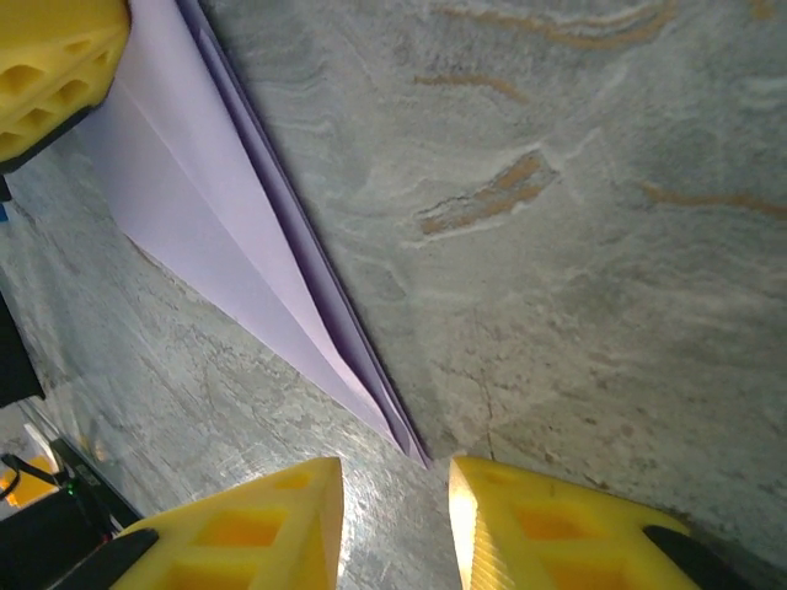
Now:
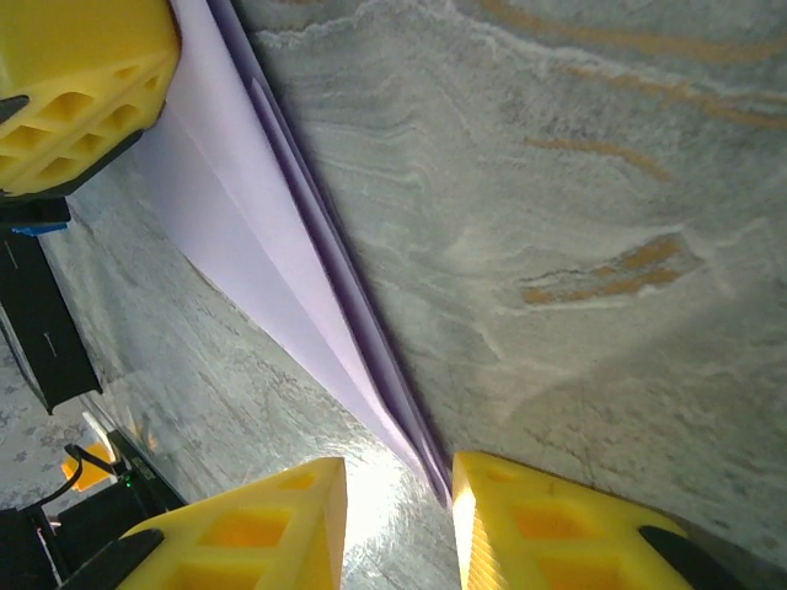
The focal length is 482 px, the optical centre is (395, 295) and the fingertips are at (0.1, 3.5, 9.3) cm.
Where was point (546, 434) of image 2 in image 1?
[449, 362]
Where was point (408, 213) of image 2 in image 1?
[324, 161]
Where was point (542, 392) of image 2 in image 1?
[443, 321]
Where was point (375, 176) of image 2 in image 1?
[294, 129]
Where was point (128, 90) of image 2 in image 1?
[78, 65]
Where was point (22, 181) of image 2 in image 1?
out of view
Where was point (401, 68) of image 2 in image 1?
[312, 21]
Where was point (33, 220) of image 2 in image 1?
out of view
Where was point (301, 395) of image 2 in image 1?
[237, 363]
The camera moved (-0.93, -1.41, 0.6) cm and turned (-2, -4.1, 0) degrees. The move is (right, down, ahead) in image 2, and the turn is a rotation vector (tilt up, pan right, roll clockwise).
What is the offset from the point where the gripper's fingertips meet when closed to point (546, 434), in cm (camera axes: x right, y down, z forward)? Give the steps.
Same point in image 1: (449, 362)
Lens distortion: small
Corrected for the turn = (449, 362) rotated by (2, 4.1, 0) degrees = (484, 346)
Shift in y = 346 − 434 = -88 px
Pixels from centre = 346 − 295 = 51 px
Depth = (focal length × move down − pixels from centre × move ahead) / shift = (482 × (-1.41) − 51 × 0.6) / (-88) = (-679.62 − 30.6) / (-88) = -710.22 / (-88) = 8.1 cm
Right of the camera = (x − centre x) × depth / focal length = (546 − 395) × 8.1 / 482 = 2.5 cm
Down from the camera = (y − centre y) × depth / focal length = (434 − 295) × 8.1 / 482 = 2.3 cm
From the fingertips = (right, down, depth) − fingertips = (2.5, 2.3, 8.1) − (0.1, 3.5, 9.3) = (2.4, -1.2, -1.2) cm
If I closed now, would that point be between the fingertips? maybe
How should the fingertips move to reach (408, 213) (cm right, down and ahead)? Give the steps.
Same point in image 1: (324, 161)
Lens distortion: small
Corrected for the turn = (324, 161) rotated by (2, 4.1, 0) degrees = (358, 144)
Shift in y = 144 − 213 = -69 px
Pixels from centre = 144 − 295 = -151 px
Depth = (focal length × move down − pixels from centre × move ahead) / shift = (482 × (-1.41) − (-151) × 0.6) / (-69) = (-679.62 − (-90.6)) / (-69) = -589.02 / (-69) = 8.5 cm
Right of the camera = (x − centre x) × depth / focal length = (408 − 395) × 8.5 / 482 = 0.2 cm
Down from the camera = (y − centre y) × depth / focal length = (213 − 295) × 8.5 / 482 = -1.4 cm
From the fingertips = (right, down, depth) − fingertips = (0.2, -1.4, 8.5) − (0.1, 3.5, 9.3) = (0.1, -4.9, -0.8) cm
If I closed now, would that point be between the fingertips? no
